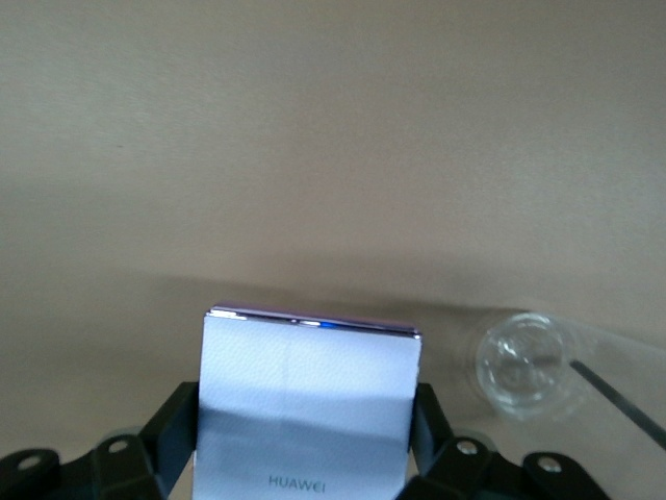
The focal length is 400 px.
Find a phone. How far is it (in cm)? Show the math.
Location: (306, 396)
Endpoints: (199, 401), (410, 416)
Size in pixels = sqrt((410 - 199)**2 + (416 - 401)**2) = 212 px
Real size ~ 7.1 cm
Depth = focal length * real size / size in pixels = 400 * 7.1 / 212 = 13.4 cm
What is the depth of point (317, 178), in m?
0.208
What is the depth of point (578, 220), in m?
0.226
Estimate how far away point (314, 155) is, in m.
0.206
